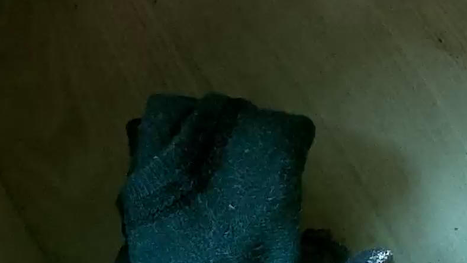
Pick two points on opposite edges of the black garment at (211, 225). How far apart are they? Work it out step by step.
Actual size: about 5.0 cm
Edge pixels: (122, 214), (298, 236)
Size in pixels = sqrt((298 - 122)^2 + (236 - 214)^2) = 177 px
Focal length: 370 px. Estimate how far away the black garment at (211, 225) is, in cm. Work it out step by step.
Depth = focal length * actual size / size in pixels = 370 * 5.0 / 177 = 10.5 cm
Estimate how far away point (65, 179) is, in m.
0.162
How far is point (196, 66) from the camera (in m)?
0.161
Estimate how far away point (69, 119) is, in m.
0.165
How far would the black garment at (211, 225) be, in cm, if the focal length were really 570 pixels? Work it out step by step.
Depth = focal length * actual size / size in pixels = 570 * 5.0 / 177 = 16.1 cm
